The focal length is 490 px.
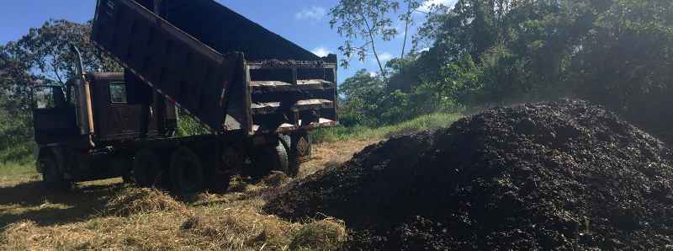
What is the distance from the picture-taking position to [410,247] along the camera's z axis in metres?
4.34

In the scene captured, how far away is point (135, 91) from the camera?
9359 mm

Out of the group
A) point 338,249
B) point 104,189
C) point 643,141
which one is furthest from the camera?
point 104,189

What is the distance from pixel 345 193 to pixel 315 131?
39.5ft

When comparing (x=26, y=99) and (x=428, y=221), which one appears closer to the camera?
(x=428, y=221)

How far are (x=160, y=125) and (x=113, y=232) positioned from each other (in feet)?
13.2

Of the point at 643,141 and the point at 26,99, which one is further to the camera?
the point at 26,99

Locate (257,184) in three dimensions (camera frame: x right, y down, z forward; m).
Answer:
(-1.35, 1.00, 8.29)

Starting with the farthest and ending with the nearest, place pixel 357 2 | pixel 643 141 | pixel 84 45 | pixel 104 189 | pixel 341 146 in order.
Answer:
pixel 357 2
pixel 84 45
pixel 341 146
pixel 104 189
pixel 643 141

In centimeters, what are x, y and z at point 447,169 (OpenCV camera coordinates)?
(124, 50, 546)

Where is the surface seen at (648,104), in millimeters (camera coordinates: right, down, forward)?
(6555, -451, 10234)

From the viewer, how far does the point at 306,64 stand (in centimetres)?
780

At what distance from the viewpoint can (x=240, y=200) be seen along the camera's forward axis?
6.96 metres

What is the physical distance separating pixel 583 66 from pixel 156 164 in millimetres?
10258

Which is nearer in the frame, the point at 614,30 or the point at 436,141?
the point at 436,141

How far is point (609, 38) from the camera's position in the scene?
451 inches

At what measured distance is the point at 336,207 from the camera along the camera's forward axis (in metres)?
5.61

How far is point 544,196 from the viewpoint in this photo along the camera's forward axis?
15.3 ft

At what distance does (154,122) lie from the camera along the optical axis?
9672 mm

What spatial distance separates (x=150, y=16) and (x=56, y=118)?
11.9ft

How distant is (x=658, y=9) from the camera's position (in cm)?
1102

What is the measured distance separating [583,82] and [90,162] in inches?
440

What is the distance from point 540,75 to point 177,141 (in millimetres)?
11313
